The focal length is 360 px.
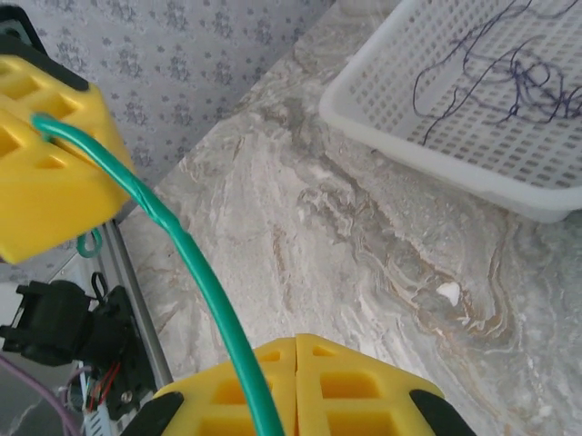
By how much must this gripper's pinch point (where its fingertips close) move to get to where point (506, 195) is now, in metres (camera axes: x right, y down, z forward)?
(0.138, -0.050, 0.136)

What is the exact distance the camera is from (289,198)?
1.561 feet

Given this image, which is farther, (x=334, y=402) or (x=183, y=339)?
(x=183, y=339)

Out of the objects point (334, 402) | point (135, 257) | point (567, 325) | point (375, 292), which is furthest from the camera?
point (135, 257)

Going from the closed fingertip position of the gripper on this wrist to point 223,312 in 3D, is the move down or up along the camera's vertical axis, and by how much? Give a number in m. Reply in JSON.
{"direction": "up", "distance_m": 0.019}

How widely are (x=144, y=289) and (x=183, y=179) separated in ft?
0.676

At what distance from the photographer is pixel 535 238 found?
0.988 feet

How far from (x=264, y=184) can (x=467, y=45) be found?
314 millimetres

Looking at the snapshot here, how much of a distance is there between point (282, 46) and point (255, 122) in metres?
0.237

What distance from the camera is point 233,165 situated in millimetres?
579

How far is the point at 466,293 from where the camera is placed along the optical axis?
30.7 centimetres

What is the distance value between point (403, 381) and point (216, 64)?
722mm

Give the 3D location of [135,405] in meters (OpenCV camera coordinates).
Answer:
(-0.192, 0.229, 0.430)

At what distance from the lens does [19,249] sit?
0.097 metres

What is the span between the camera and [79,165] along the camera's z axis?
0.093 meters

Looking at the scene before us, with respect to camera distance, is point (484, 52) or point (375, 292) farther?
point (484, 52)

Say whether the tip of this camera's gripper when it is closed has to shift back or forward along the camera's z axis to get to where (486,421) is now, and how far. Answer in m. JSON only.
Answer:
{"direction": "forward", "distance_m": 0.165}

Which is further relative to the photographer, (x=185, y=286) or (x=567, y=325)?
(x=185, y=286)

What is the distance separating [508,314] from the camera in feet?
0.931

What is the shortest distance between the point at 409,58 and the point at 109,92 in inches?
19.62

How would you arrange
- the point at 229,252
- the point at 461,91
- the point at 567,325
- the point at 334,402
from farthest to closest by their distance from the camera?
the point at 229,252, the point at 461,91, the point at 567,325, the point at 334,402

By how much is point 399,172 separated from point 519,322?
19.5 cm

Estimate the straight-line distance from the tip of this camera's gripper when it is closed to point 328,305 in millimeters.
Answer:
284

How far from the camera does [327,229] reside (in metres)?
0.419

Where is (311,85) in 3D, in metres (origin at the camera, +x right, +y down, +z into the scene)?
(0.031, -0.217, 0.579)

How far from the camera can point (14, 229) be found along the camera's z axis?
93mm

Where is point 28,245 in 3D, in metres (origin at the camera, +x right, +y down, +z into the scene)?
(-0.073, 0.008, 0.097)
